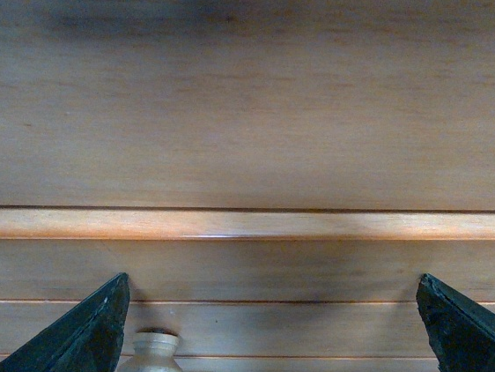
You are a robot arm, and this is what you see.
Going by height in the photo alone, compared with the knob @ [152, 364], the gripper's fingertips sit higher.
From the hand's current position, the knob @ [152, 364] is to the left.
